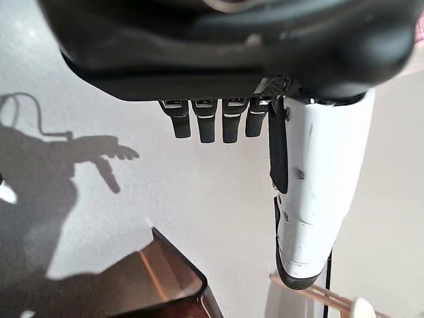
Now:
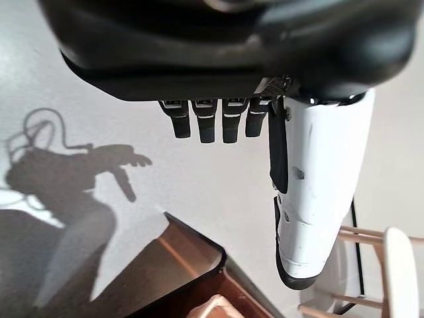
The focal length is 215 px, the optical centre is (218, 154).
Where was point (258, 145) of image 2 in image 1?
[253, 185]
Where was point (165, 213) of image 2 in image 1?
[152, 227]
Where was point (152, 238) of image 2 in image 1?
[134, 250]
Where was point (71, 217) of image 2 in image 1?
[67, 210]
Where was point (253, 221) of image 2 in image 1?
[231, 257]
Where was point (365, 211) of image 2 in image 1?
[340, 275]
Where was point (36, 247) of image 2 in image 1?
[27, 230]
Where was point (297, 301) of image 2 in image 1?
out of view
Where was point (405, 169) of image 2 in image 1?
[385, 243]
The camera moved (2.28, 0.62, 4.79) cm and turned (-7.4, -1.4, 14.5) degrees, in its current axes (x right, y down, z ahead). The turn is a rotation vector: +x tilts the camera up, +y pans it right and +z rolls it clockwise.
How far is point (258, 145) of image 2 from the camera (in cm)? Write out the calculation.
Match in image 1: (253, 185)
Lens distortion: small
With the camera's turn undone = (253, 185) rotated by (7.4, 1.4, -14.5) degrees = (261, 147)
Disparity in x = 261 - 258 = 3 px, too small to triangulate
Estimated depth: about 89.2 cm
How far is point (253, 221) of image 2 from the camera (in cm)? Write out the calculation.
Match in image 1: (231, 257)
Lens distortion: small
With the camera's turn undone = (231, 257) rotated by (7.4, 1.4, -14.5) degrees = (256, 218)
Disparity in x = 256 - 253 = 3 px, too small to triangulate
Estimated depth: about 79.4 cm
